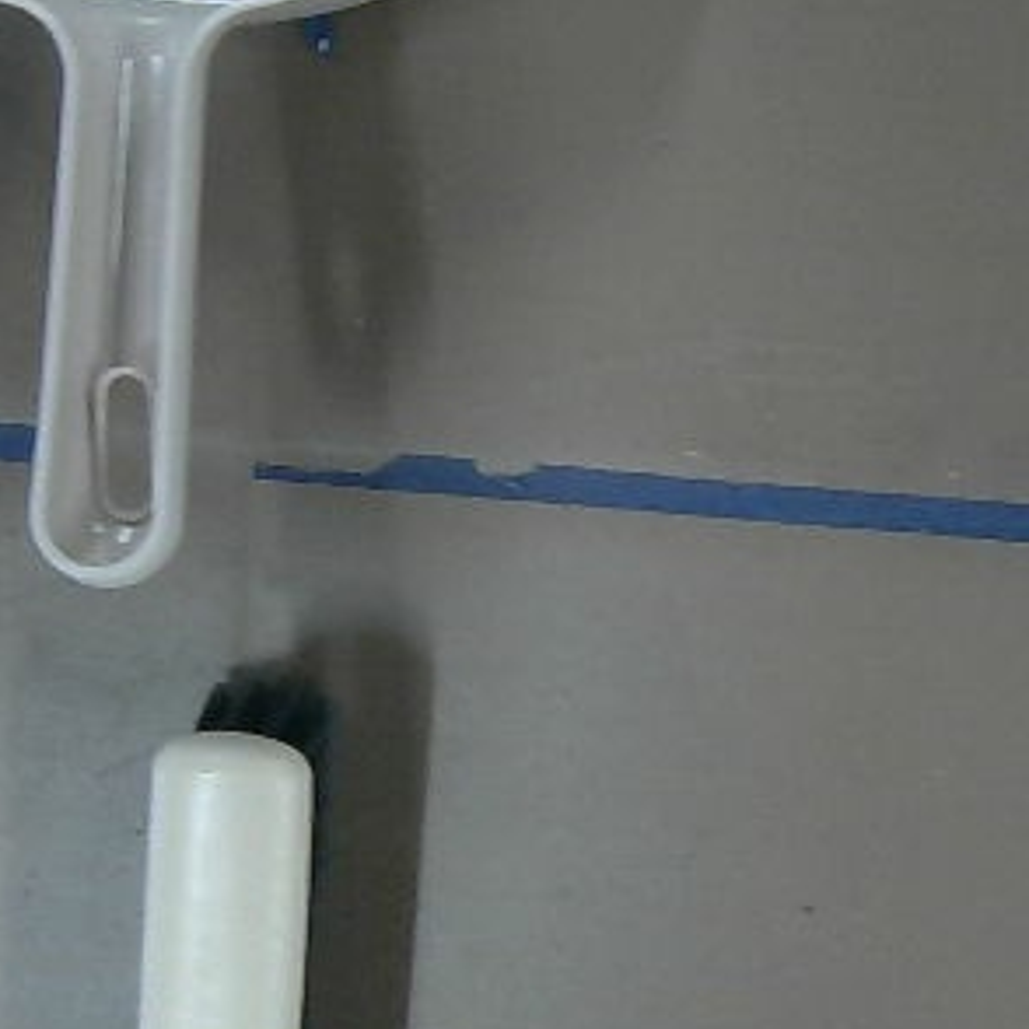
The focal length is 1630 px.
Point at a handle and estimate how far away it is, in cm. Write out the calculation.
Location: (131, 138)
Edge pixels: (102, 586), (134, 20)
Span in pixels = √((134 − 102)² + (586 − 20)²) = 567 px
Real span ≈ 12.9 cm
Distance = focal length × real span / span in pixels = 1630 × 12.9 / 567 = 37.1 cm
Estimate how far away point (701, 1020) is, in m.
0.447
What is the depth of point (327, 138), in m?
0.428
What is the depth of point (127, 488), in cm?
36.9
